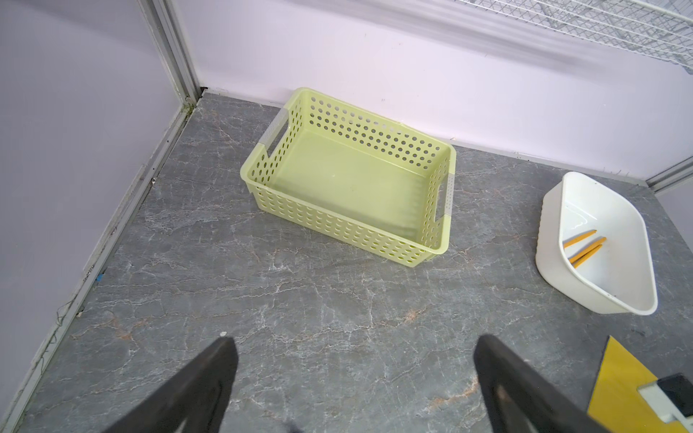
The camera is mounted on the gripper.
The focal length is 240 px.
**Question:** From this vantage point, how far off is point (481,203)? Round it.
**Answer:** 49 cm

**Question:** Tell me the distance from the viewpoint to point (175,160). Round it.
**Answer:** 41 cm

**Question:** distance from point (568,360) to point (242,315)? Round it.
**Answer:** 49 cm

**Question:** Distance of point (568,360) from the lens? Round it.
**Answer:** 38 cm

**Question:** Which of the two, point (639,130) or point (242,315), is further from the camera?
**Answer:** point (639,130)

